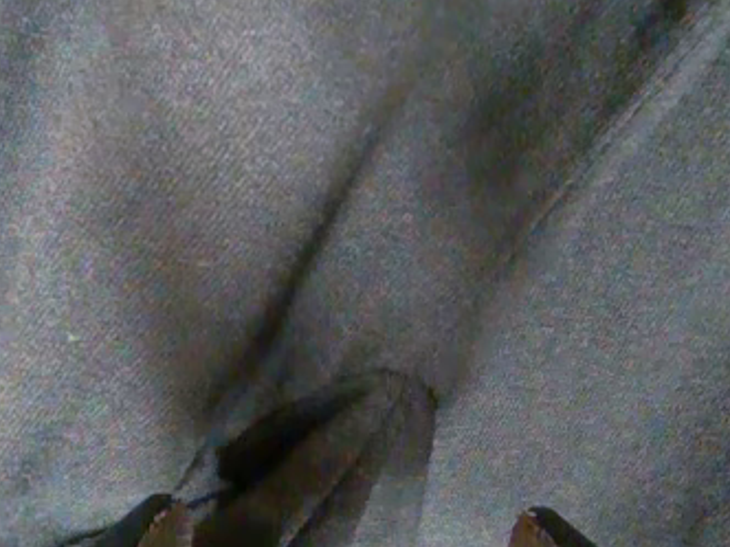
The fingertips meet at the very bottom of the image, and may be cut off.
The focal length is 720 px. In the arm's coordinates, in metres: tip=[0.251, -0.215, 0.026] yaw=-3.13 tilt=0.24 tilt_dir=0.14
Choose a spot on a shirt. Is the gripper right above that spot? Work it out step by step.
Shirt: at (89, 146)
Going straight down, the gripper lands at: (385, 421)
Error right in the picture: about -0.044 m
Error up in the picture: about 0.044 m
Picture right, in the arm's axes = (cos(yaw), sin(yaw)) = (cos(-3.13), sin(-3.13)) = (-1.000, -0.012)
Picture up, in the arm's axes = (-sin(yaw), cos(yaw)) = (0.012, -1.000)
Move = error right * picture right + error up * picture up = -0.044 * (-1.000, -0.012) + 0.044 * (0.012, -1.000) = (0.045, -0.043) m
New position = tip + move = (0.251, -0.215) + (0.045, -0.043) = (0.296, -0.258) m
Distance to move = sqrt(0.045^2 + (-0.043)^2) = 0.062 m
Lined up (within 0.02 m)? 0.062 >= 0.02, so no
